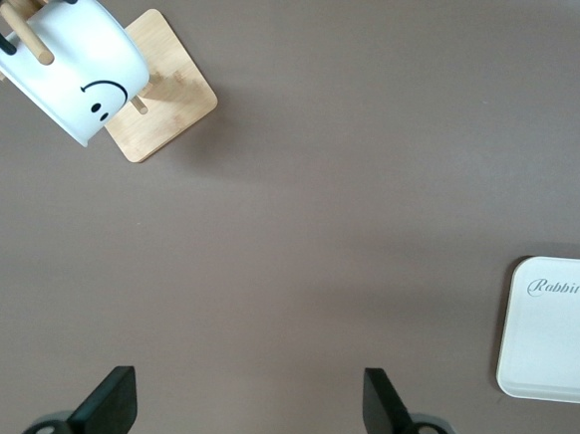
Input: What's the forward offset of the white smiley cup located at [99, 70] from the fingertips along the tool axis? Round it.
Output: Still 6 in.
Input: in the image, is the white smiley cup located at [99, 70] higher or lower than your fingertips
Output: The white smiley cup located at [99, 70] is higher in the image.
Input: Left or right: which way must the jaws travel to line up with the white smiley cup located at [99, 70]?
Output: The answer is left.
